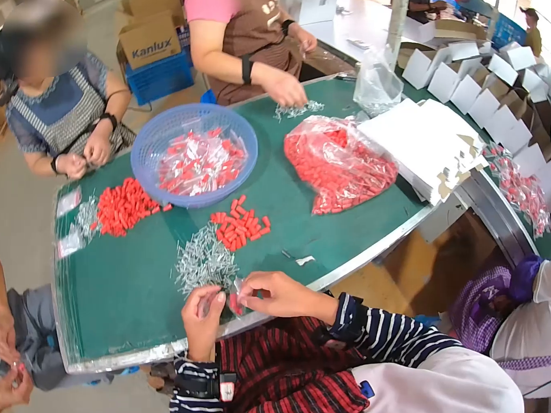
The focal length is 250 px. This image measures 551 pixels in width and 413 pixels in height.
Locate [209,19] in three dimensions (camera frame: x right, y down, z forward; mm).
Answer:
(-179, -553, 564)

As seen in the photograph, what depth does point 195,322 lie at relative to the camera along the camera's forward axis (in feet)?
1.174

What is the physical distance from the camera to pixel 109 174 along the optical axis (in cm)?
61.6

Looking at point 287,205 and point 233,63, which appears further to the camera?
point 233,63

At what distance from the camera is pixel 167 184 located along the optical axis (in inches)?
20.12

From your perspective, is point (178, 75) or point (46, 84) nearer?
point (46, 84)

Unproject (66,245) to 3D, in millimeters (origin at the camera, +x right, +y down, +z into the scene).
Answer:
(-536, 116, 473)

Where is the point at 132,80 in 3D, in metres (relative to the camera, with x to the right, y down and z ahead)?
(-1.227, -1.100, 1.708)

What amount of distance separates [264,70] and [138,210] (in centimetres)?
49.0

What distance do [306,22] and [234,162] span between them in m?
1.141

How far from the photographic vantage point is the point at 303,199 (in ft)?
1.824

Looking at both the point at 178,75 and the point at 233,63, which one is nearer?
the point at 233,63

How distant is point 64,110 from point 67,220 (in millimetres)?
353

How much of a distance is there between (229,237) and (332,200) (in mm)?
229

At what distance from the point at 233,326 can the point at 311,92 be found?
77.0cm

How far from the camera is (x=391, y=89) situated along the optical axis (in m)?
0.712

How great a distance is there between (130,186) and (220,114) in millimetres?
296

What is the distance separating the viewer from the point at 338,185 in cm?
52.5

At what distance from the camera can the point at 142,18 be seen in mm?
1451

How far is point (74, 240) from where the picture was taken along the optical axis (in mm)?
481

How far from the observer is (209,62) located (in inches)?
24.09
